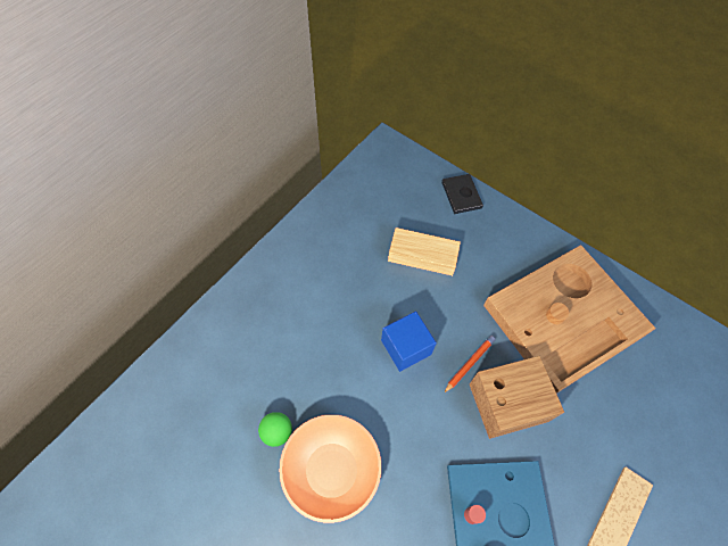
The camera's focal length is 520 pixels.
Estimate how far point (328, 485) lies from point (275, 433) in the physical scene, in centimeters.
8.7

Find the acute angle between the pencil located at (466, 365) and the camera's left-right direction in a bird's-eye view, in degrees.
46

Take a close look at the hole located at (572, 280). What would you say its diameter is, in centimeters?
5.3

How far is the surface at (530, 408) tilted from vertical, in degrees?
90

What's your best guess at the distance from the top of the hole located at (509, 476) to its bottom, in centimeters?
0.6

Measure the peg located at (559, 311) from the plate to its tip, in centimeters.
1.6

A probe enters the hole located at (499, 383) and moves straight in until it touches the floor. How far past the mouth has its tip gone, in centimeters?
1.6

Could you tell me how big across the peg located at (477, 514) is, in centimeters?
1.8

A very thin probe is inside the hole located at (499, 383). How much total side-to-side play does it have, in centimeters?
1.4

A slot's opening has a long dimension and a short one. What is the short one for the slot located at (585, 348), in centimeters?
3.7

